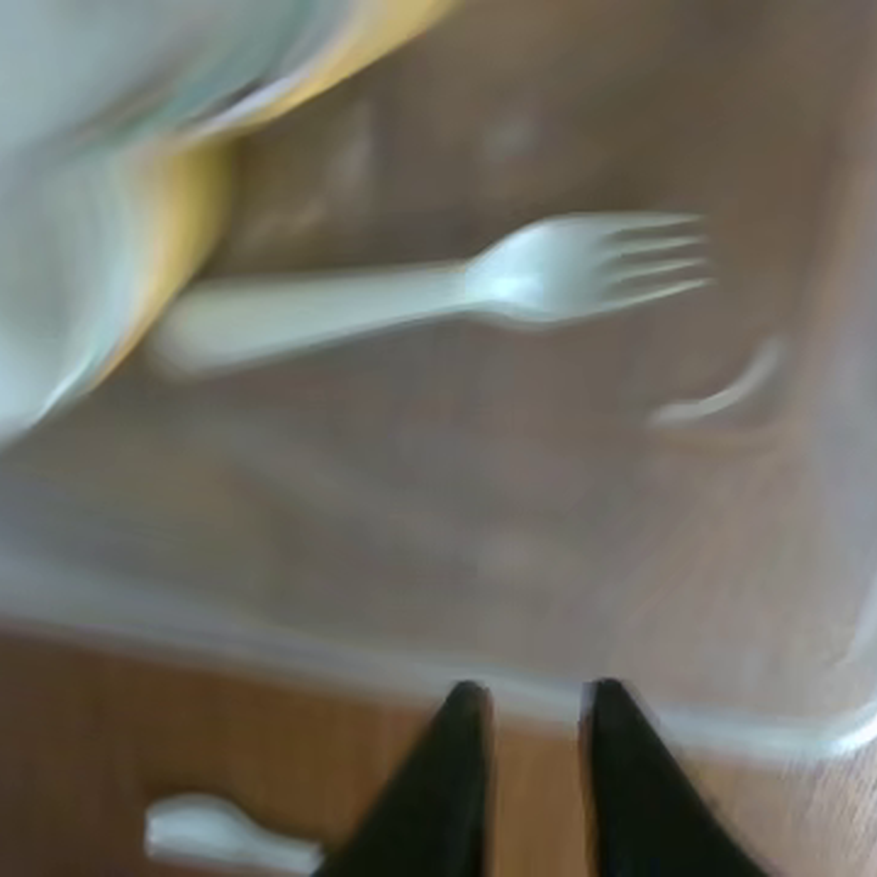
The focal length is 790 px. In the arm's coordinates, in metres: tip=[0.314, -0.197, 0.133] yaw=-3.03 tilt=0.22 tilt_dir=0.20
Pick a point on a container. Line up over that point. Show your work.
Container: at (680, 498)
Going straight down, the gripper lands at: (656, 338)
Offset right in the picture: about 0.010 m
Offset up in the picture: about -0.050 m
Picture right, in the arm's axes = (cos(yaw), sin(yaw)) = (cos(-3.03), sin(-3.03)) = (-0.994, -0.111)
Picture up, in the arm's axes = (-sin(yaw), cos(yaw)) = (0.111, -0.994)
Move = offset right * picture right + offset up * picture up = 0.010 * (-0.994, -0.111) + (-0.050) * (0.111, -0.994) = (-0.015, 0.049) m
New position = tip + move = (0.314, -0.197) + (-0.015, 0.049) = (0.299, -0.148) m
Distance to move = sqrt((-0.015)^2 + 0.049^2) = 0.051 m
Lined up to begin with (within 0.02 m)? 0.051 >= 0.02, so no
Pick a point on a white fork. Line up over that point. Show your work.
White fork: at (583, 266)
Going straight down, the gripper lands at: (656, 338)
Offset right in the picture: about -0.021 m
Offset up in the picture: about 0.018 m
Picture right, in the arm's axes = (cos(yaw), sin(yaw)) = (cos(-3.03), sin(-3.03)) = (-0.994, -0.111)
Picture up, in the arm's axes = (-sin(yaw), cos(yaw)) = (0.111, -0.994)
Move = offset right * picture right + offset up * picture up = -0.021 * (-0.994, -0.111) + 0.018 * (0.111, -0.994) = (0.023, -0.016) m
New position = tip + move = (0.314, -0.197) + (0.023, -0.016) = (0.337, -0.213) m
Distance to move = sqrt(0.023^2 + (-0.016)^2) = 0.028 m
Lined up to begin with (within 0.02 m)? 0.028 >= 0.02, so no
